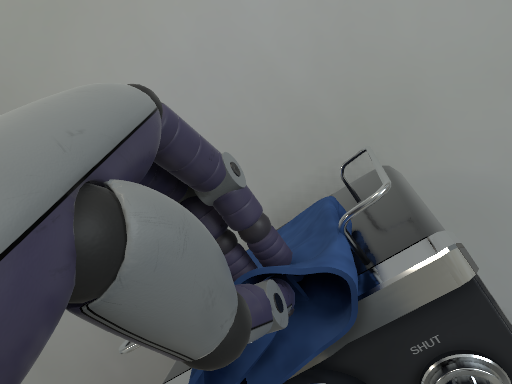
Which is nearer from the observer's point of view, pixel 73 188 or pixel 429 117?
pixel 73 188

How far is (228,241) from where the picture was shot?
0.187 meters

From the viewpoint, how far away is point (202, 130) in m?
0.485

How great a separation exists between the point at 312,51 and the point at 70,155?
40.4cm

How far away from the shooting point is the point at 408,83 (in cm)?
43.5

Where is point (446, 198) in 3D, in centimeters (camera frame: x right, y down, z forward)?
(21.1, 0.7, 45.4)

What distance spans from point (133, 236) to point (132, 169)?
1.05 inches

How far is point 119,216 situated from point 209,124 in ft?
1.344

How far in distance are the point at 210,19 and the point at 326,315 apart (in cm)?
37.9

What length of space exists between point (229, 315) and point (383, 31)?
0.403m

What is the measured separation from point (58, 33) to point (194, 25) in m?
0.169

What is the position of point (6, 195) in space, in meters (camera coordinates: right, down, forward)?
(-0.039, 0.001, 0.064)

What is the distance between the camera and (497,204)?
446 mm

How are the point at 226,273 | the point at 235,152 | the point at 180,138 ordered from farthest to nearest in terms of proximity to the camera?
the point at 235,152 > the point at 180,138 > the point at 226,273

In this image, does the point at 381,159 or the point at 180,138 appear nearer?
the point at 180,138

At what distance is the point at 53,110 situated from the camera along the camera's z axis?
9.0 centimetres

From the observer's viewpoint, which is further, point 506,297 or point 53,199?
point 506,297

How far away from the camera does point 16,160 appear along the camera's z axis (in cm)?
7.0

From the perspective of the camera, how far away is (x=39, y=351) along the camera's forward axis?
65mm

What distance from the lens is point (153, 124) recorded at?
0.116 m

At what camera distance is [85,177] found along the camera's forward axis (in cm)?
8.2

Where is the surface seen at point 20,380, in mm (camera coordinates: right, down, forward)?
(-36, 29, 63)

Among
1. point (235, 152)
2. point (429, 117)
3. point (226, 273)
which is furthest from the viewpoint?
point (235, 152)
